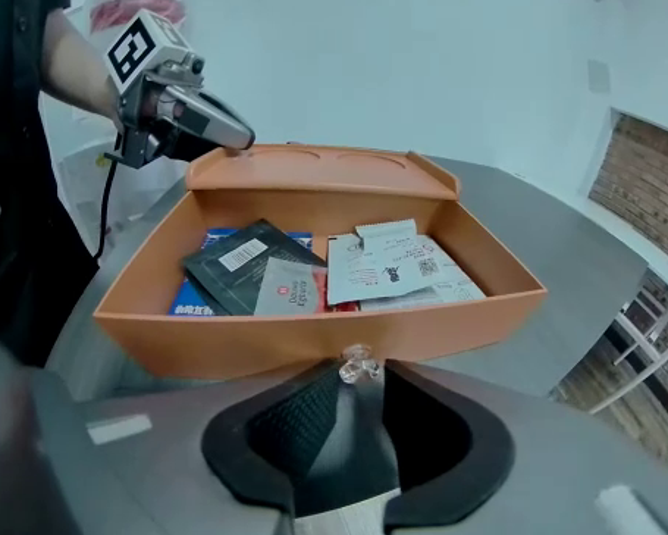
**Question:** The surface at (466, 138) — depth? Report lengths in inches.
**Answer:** 28.2 inches

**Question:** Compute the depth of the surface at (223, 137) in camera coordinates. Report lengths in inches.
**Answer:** 8.2 inches

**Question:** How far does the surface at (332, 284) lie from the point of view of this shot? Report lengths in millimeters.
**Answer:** 161 millimeters

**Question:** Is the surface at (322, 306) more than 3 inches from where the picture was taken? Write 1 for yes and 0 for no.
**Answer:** 1

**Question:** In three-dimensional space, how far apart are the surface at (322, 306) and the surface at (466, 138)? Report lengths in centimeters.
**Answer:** 95.3 centimeters

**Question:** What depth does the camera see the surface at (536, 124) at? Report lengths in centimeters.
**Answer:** 68.8 centimeters

